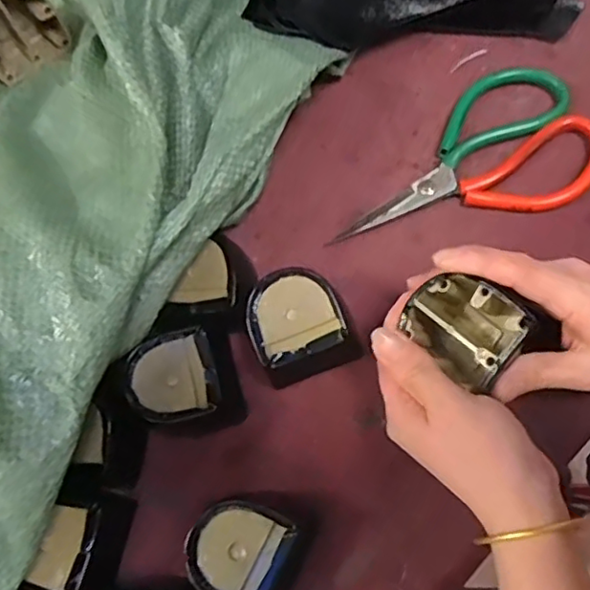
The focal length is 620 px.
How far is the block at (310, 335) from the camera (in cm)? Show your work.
Endpoints: (275, 271), (317, 374)
True size ~ 7.1 cm
Apparent size = sqrt((317 - 275)**2 + (374 - 271)**2) = 111 px
Distance from the camera = focal length * true size / apparent size = 620 * 7.1 / 111 = 39.7 cm
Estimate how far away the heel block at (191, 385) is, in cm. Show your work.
Endpoints: (122, 381), (239, 381)
True size ~ 7.4 cm
Apparent size = 239 - 122 = 117 px
Distance from the camera = focal length * true size / apparent size = 620 * 7.4 / 117 = 39.2 cm
